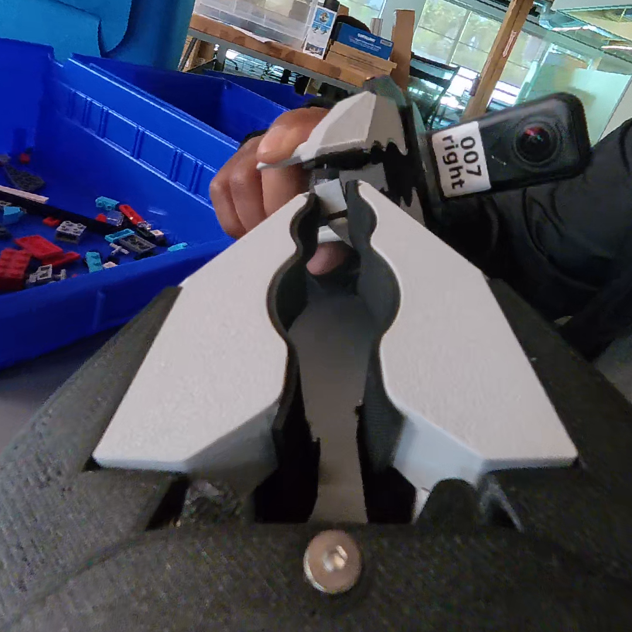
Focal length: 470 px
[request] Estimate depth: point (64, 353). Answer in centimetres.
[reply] roughly 27.0 centimetres
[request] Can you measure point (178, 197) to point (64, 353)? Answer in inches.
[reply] roughly 6.4 inches
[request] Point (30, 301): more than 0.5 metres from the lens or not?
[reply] nope
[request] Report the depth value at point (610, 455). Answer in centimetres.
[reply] roughly 6.7 centimetres
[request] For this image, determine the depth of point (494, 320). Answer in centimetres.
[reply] roughly 8.6 centimetres
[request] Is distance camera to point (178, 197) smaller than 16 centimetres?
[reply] nope
